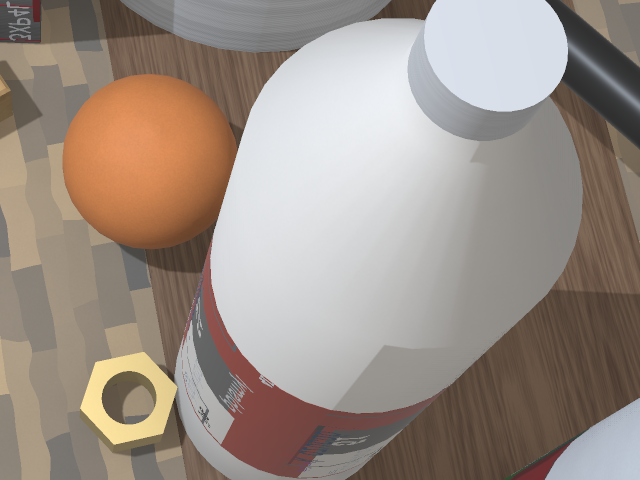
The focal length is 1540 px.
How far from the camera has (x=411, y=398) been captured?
43.4cm

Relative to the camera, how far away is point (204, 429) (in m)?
0.555

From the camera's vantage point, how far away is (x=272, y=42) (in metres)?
0.637

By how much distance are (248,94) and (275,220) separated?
0.278 meters

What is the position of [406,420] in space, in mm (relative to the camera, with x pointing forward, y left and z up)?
(480, -27, -56)

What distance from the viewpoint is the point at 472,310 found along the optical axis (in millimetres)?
366

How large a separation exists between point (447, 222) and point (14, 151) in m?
0.313

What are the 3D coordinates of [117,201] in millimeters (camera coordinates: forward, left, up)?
(559, 74, 14)

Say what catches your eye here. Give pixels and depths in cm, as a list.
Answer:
- nut (138, 374): 58.0 cm

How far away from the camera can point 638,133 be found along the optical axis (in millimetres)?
538

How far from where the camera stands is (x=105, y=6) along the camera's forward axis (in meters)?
0.641

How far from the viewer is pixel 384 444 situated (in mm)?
532

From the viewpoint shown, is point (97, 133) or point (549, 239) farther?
point (97, 133)

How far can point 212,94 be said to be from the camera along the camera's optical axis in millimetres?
636

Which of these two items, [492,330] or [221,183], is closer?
[492,330]

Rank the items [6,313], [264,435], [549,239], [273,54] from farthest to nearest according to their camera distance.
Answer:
[273,54] > [6,313] > [264,435] > [549,239]

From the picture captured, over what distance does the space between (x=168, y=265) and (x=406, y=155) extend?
0.289m

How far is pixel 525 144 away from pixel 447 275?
1.48 inches
